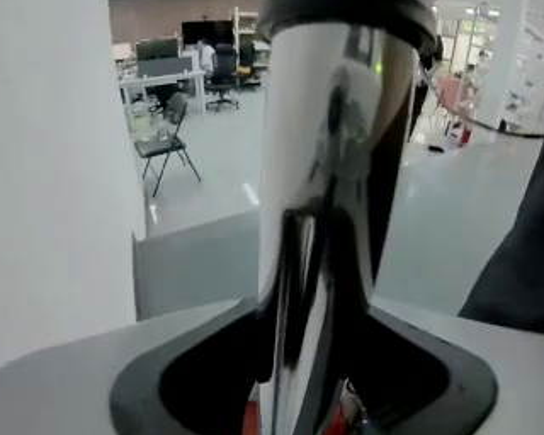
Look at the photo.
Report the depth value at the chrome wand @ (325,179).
7 cm.
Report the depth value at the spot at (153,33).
480 cm.
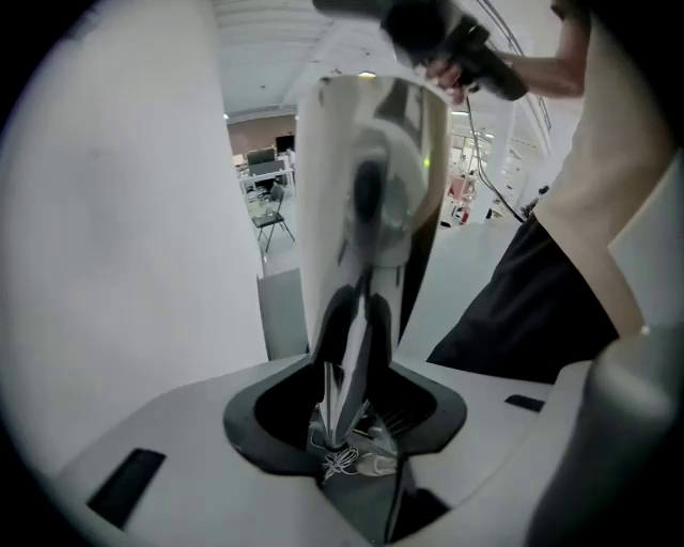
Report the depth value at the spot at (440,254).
191 cm.
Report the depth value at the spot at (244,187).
319 cm.
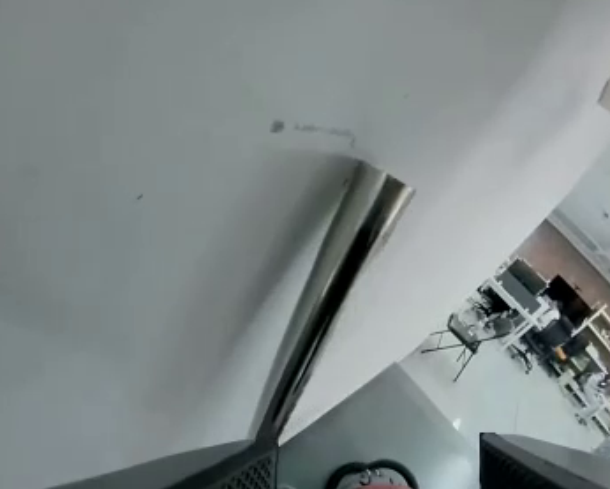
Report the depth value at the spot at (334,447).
88 cm.
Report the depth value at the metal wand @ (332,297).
16 cm.
